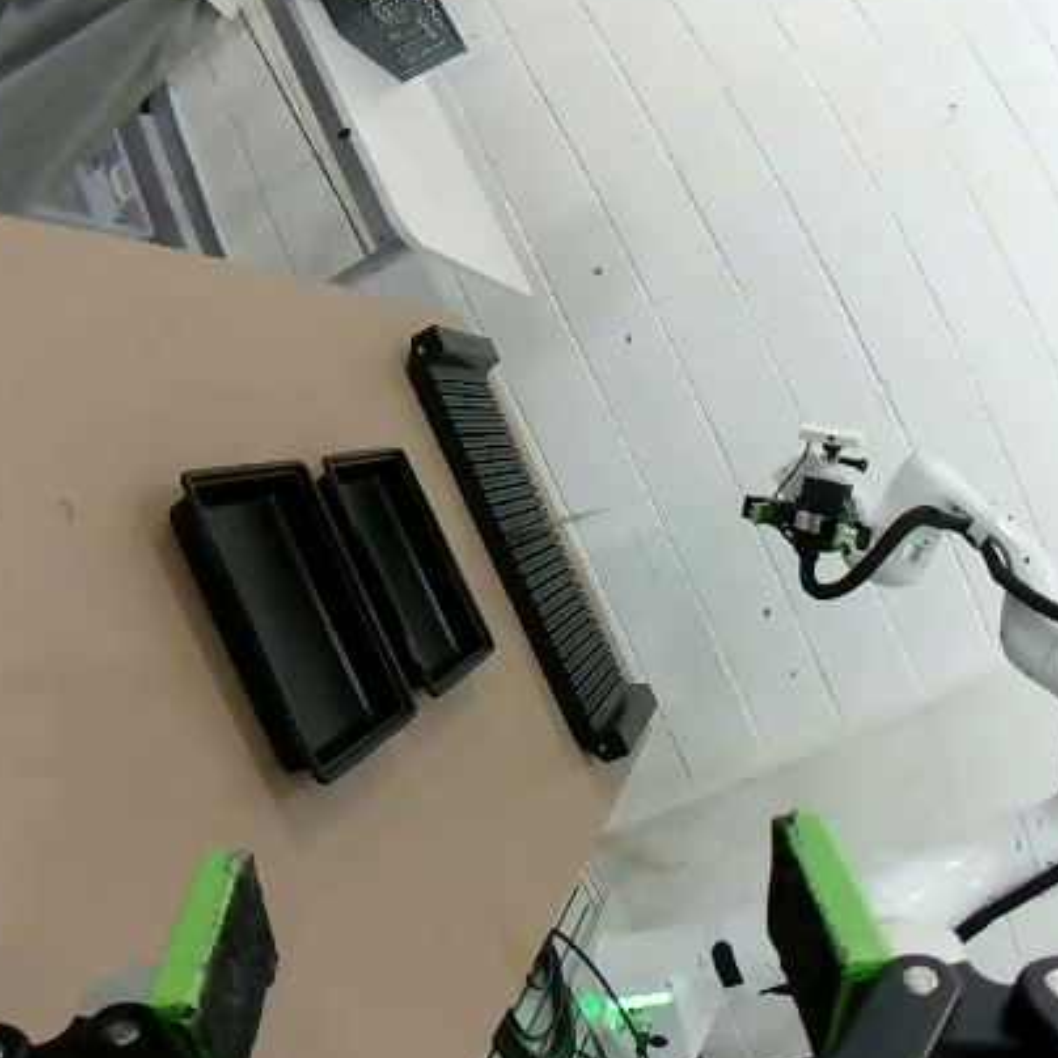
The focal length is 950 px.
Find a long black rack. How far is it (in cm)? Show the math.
Pixel: (525, 543)
Edges: (435, 328), (629, 752)
Span in the image = √((629 − 435)² + (752 − 328)²) = 466 px
Real span ≈ 47.9 cm
Distance from the camera = focal length × real span ÷ span in the image = 950 × 47.9 ÷ 466 = 97.7 cm
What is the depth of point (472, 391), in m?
1.038
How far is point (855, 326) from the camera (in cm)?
194.6
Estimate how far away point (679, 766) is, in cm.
217.2
